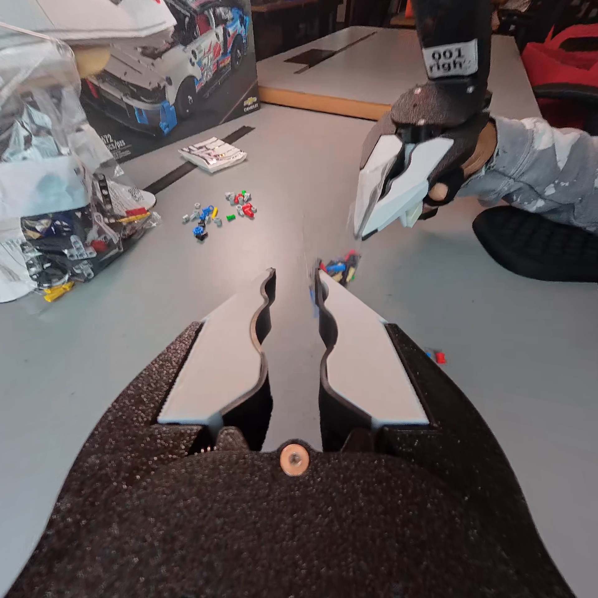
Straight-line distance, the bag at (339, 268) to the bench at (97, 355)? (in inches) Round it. approximately 9 inches
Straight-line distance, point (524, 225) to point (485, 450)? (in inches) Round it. approximately 15 inches
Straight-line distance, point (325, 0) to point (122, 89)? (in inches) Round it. approximately 168 inches
